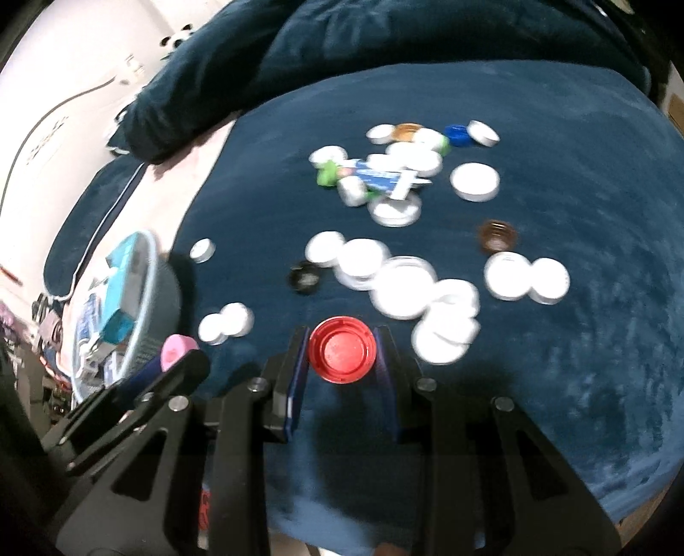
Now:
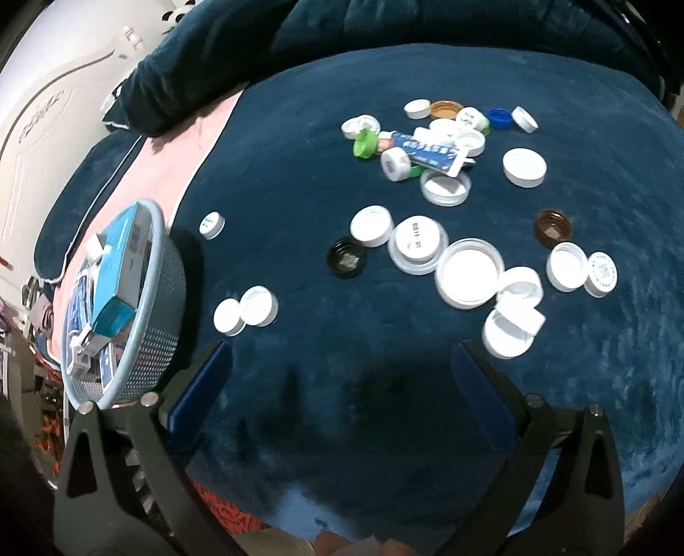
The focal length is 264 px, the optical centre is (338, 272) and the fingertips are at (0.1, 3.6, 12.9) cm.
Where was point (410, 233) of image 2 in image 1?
[351, 254]
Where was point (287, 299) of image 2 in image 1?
[257, 314]
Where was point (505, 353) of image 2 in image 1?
[437, 359]
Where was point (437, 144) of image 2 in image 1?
[390, 170]
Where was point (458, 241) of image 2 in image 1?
[393, 259]
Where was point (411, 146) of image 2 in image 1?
[367, 173]
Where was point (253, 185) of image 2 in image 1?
[237, 214]
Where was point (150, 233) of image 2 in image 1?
[147, 258]
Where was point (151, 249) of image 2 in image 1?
[148, 272]
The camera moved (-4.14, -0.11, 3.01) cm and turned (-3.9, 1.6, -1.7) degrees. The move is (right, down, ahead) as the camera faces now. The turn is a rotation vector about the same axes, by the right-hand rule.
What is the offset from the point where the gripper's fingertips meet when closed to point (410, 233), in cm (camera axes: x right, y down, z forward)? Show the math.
Match in image 1: (351, 254)
Lens distortion: small
Without the rotation = (351, 254) rotated by (3.9, -1.6, 1.7) degrees = (344, 236)
Shift in x = 344 - 410 = -66 px
Pixels from centre = 344 - 338 = 6 px
Depth = (focal length · move right - pixels from centre · move ahead) / shift = (264 · (-4.14) - 6 · 3.01) / (-66) = (-1092.96 - 18.06) / (-66) = -1111.02 / (-66) = 16.8 cm
Right of the camera ≈ 4.8 cm
Down from the camera ≈ -2.6 cm
Offset = (right, down, depth) - fingertips = (4.8, -2.6, 16.8) - (0.1, 3.6, 12.9) = (4.7, -6.2, 3.9) cm
Between the fingers? no
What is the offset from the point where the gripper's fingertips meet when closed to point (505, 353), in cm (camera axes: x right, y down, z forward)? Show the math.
Match in image 1: (437, 359)
Lens distortion: too large to triangulate
Depth by eye ≈ 12.3 cm
Right of the camera ≈ 9.6 cm
Down from the camera ≈ 4.6 cm
Offset = (right, down, depth) - fingertips = (9.6, 4.6, 12.3) - (0.1, 3.6, 12.9) = (9.5, 1.0, -0.6) cm
Between the fingers? no
